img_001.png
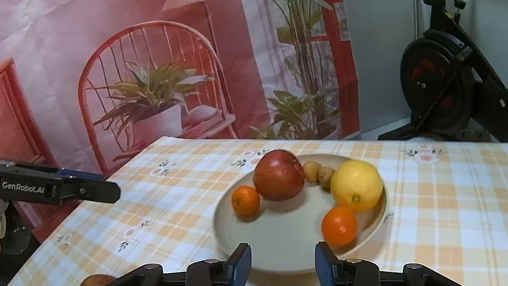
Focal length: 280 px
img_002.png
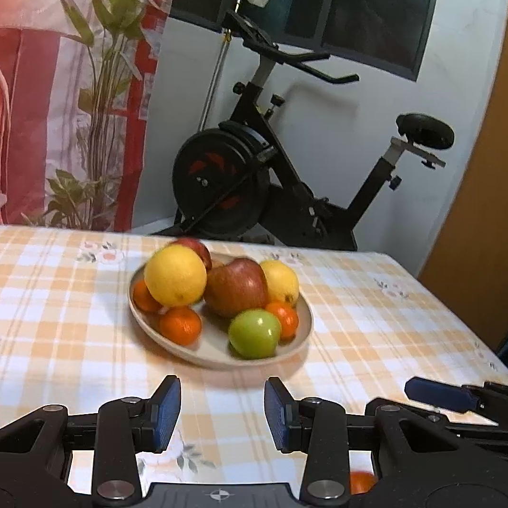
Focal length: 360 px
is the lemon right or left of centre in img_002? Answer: left
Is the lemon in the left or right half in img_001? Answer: right
